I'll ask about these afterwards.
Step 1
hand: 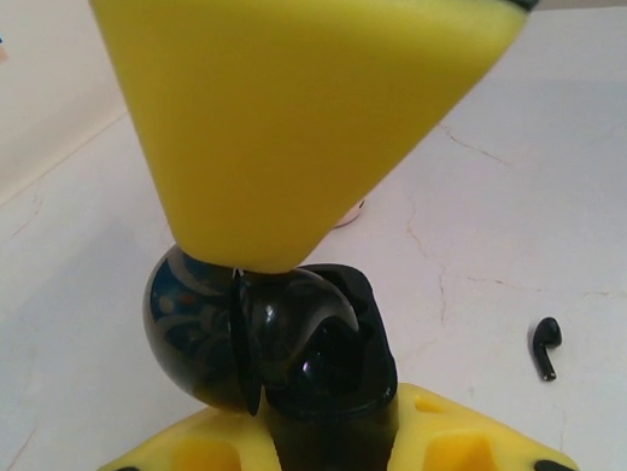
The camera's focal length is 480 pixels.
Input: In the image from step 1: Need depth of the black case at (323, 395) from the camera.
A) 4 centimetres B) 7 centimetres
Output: B
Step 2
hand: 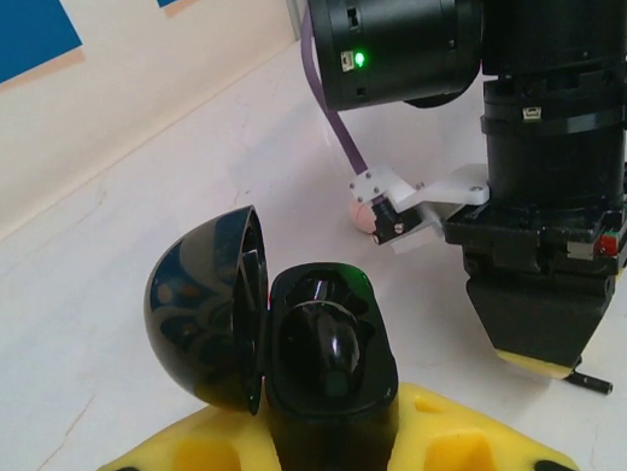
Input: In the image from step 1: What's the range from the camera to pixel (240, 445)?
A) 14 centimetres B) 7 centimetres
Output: B
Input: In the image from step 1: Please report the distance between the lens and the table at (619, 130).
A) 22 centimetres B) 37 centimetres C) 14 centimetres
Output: B
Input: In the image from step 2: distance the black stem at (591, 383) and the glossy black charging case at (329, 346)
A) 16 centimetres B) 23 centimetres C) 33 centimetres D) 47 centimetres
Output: B
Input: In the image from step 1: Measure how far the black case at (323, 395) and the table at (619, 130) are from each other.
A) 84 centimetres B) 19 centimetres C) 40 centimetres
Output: C
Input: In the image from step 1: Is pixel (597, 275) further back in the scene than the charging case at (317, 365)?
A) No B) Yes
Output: B
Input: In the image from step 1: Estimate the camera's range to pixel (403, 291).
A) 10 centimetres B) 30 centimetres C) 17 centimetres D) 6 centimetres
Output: B
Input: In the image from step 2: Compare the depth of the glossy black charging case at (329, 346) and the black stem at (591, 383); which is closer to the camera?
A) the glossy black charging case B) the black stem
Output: A
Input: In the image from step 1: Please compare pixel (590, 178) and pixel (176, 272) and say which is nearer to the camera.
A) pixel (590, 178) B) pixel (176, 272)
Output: B
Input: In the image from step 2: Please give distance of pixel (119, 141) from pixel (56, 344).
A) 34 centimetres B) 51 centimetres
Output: A
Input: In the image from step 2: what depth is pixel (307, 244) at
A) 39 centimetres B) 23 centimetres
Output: A
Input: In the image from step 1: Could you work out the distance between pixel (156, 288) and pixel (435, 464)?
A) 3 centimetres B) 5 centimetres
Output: B
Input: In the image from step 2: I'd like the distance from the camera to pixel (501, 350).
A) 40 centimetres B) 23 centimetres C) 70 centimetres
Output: B
